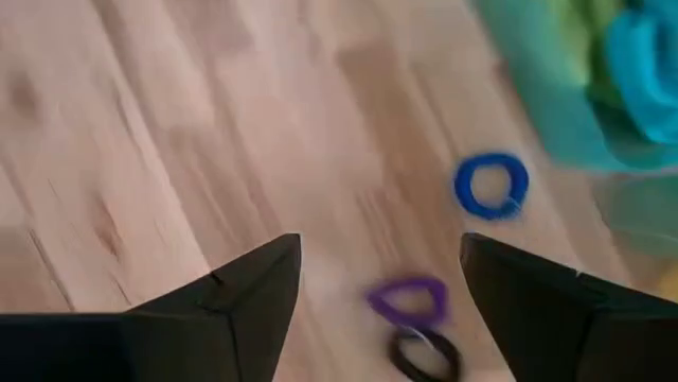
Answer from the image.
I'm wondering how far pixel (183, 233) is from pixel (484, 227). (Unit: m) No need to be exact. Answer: Approximately 0.21 m
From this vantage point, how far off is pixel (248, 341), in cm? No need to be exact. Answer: Approximately 7 cm
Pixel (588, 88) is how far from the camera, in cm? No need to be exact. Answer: Approximately 21 cm
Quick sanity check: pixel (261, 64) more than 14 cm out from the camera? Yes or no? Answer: Yes
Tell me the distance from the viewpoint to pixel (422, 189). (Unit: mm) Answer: Approximately 247 mm
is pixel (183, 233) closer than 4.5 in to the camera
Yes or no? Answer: No
